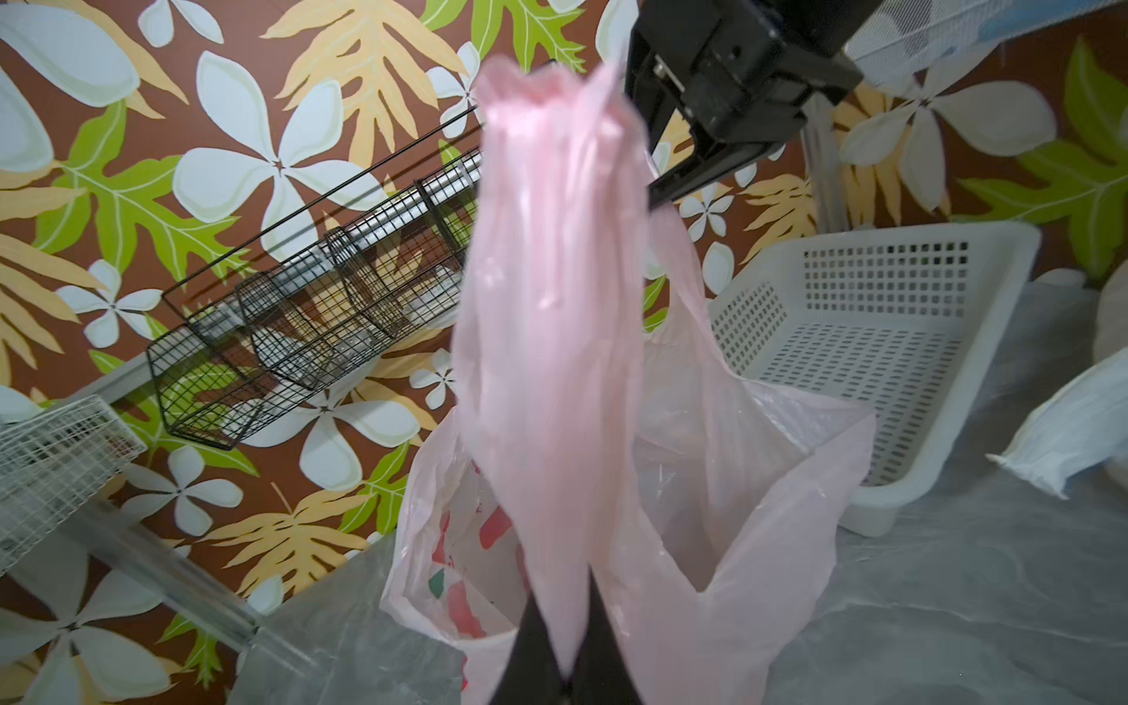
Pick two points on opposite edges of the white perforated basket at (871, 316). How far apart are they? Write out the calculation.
Actual size ≈ 28.5 cm
Opposite edges: (728, 285), (976, 393)
Size in the image = √((976 - 728)² + (393 - 285)²) = 270 px
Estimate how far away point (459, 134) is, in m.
0.525
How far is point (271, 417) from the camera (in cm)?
47.8
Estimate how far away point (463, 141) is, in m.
0.529
